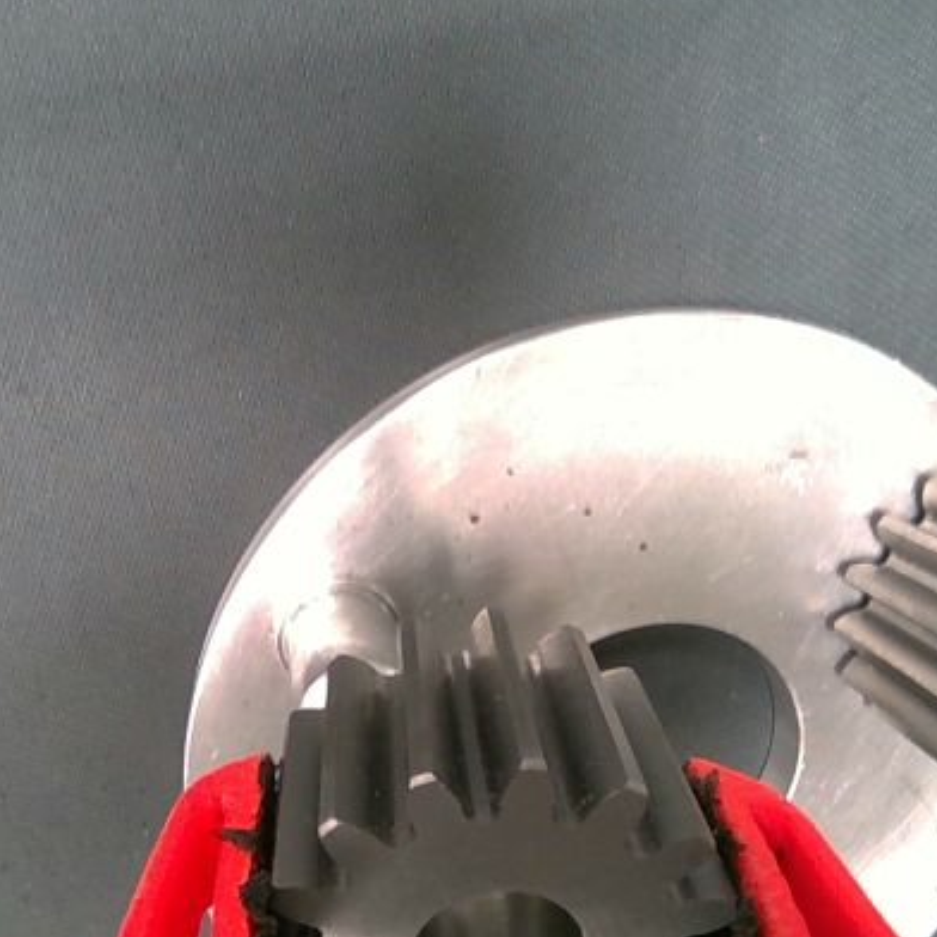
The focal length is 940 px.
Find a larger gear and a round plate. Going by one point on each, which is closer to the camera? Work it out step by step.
Larger gear: at (500, 866), depth ≈ 7.8 cm
Round plate: at (605, 476), depth ≈ 12.8 cm
Comparison: 7.8 < 12.8
Closer to the camera: larger gear
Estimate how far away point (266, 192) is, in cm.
11.5
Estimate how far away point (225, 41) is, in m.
0.11
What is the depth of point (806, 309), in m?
0.13
